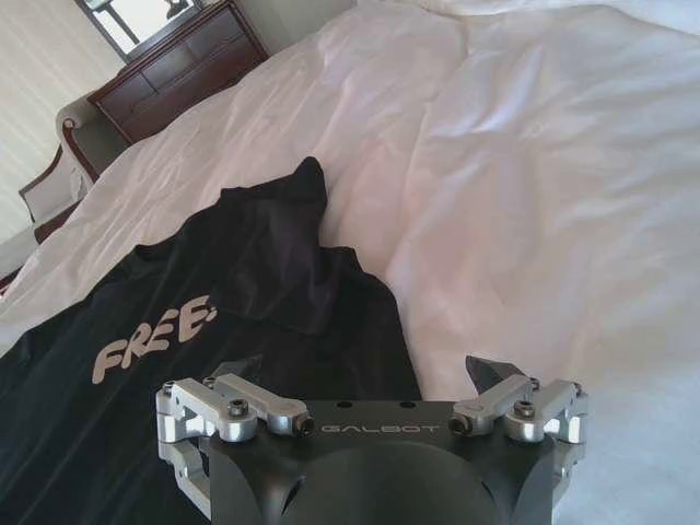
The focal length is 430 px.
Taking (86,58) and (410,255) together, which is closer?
(410,255)

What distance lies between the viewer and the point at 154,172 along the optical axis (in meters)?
0.99

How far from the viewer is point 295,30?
3.22m

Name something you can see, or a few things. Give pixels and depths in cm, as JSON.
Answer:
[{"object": "black T-shirt", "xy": [273, 286], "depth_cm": 39.5}]

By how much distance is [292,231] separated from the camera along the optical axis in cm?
43.2

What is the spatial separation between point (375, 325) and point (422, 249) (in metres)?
0.07

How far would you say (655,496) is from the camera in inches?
6.39

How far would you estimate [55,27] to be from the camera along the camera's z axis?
2970 mm

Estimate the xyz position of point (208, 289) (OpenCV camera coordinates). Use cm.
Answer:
(-15.0, 2.5, 46.9)

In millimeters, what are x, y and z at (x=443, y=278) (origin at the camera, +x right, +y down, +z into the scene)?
(68, 8, 299)

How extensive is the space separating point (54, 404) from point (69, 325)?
15.3 centimetres

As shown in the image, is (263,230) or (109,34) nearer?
(263,230)

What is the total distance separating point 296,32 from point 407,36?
113.16 inches

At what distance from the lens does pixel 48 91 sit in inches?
124.88

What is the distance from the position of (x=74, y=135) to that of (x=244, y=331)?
9.789 ft

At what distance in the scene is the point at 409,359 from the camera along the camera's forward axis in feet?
0.90

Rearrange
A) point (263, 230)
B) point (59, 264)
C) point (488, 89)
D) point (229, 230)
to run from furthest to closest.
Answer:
point (59, 264) → point (229, 230) → point (263, 230) → point (488, 89)

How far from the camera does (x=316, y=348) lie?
0.31 metres
